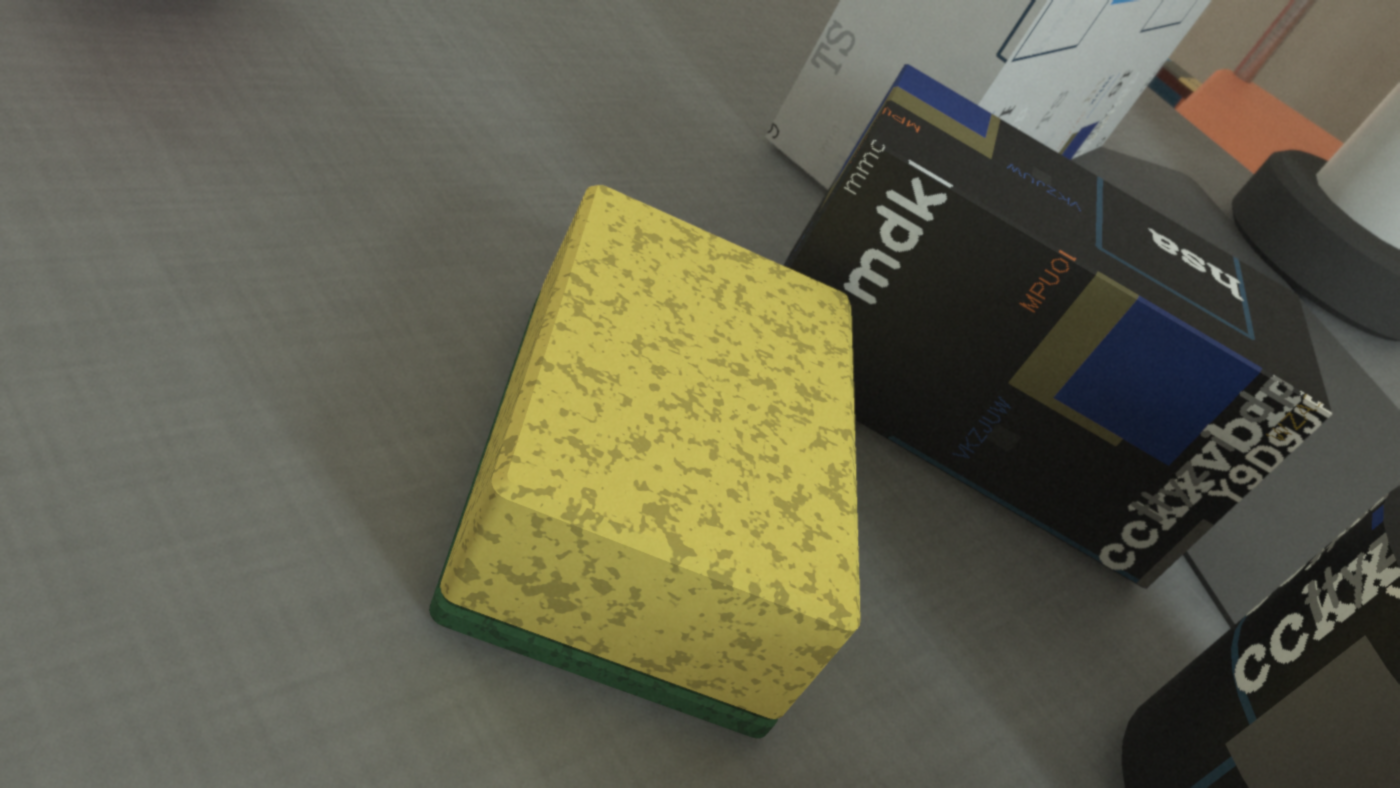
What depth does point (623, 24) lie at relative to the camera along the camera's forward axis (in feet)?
1.460

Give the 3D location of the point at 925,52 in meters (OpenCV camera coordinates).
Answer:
(0.071, -0.108, 0.379)

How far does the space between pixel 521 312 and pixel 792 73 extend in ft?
0.760

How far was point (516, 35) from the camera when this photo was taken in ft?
1.315

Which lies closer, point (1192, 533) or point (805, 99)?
point (1192, 533)

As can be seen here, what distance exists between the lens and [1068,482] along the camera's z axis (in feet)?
1.021

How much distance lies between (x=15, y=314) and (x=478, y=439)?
91 millimetres

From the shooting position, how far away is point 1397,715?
20.6cm

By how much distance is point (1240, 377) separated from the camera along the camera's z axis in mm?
283

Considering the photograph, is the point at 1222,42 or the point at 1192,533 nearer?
the point at 1192,533

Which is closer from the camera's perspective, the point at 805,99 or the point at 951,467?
the point at 951,467

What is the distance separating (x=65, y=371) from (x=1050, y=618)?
8.92 inches

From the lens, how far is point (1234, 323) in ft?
0.965

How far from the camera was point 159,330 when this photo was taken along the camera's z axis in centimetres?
24.0

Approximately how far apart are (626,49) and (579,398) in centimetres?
24.5

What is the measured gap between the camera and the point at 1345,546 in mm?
230

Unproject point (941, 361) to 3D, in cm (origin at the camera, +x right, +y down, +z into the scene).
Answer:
(6.1, -0.8, 30.3)

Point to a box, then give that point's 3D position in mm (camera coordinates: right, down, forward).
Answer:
[1055, 333], at (86, -15, 291)
